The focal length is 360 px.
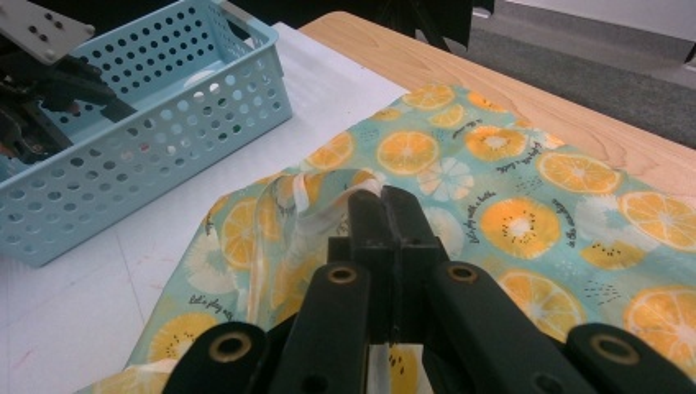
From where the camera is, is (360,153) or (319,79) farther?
(319,79)

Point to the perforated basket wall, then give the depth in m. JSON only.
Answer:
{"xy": [164, 123], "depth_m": 0.288}

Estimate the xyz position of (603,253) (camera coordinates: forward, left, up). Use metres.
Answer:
(0.212, -0.154, -0.034)

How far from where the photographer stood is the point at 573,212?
0.752ft

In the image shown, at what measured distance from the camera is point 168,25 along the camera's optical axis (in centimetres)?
42.4

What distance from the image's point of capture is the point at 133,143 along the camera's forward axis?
0.283 m

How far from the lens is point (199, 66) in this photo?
465 millimetres

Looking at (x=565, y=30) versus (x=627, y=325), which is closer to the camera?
(x=627, y=325)

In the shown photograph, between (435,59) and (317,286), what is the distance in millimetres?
407

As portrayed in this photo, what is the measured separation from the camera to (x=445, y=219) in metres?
0.251

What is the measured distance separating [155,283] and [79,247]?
9.9 cm

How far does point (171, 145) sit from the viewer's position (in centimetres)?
30.3

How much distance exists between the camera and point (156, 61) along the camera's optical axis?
0.435 metres

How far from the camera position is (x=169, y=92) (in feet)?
1.464

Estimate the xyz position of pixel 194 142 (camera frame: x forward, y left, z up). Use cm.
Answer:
(31.4, 13.4, 4.9)

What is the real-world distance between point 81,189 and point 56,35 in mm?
116

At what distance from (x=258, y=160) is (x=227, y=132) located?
0.037 metres

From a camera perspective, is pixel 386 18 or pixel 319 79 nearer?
pixel 319 79
